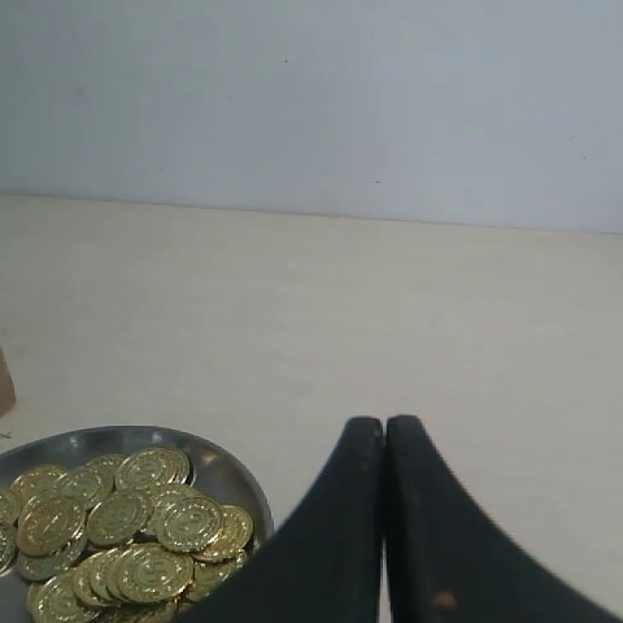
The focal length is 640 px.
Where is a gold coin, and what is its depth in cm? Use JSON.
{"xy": [188, 526], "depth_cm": 32.7}
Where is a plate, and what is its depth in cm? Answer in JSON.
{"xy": [219, 486], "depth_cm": 35.7}
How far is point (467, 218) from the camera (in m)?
0.70
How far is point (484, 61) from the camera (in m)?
0.61
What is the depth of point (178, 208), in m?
0.72
